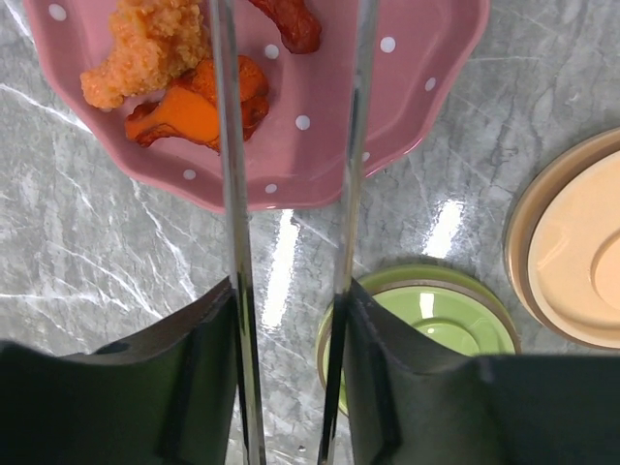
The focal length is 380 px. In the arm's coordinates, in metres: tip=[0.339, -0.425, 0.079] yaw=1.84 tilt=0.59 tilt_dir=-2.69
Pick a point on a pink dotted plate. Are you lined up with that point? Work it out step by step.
Pink dotted plate: at (427, 39)
Spot straight below the gripper: (312, 233)
Gap right in the picture ~ 0.050 m
Gap up in the picture ~ 0.094 m
Picture right, in the arm's axes = (cos(yaw), sin(yaw)) = (cos(1.84), sin(1.84)) = (-0.266, 0.964)
Picture up, in the arm's axes = (-sin(yaw), cos(yaw)) = (-0.964, -0.266)
Move = gap right * picture right + gap up * picture up = 0.050 * (-0.266, 0.964) + 0.094 * (-0.964, -0.266) = (-0.104, 0.023) m
Goal = tip + move = (0.339, -0.425) + (-0.104, 0.023) = (0.235, -0.402) m
Distance to move = sqrt((-0.104)**2 + 0.023**2) = 0.107 m
Lined up (within 0.02 m)? 0.107 >= 0.02, so no
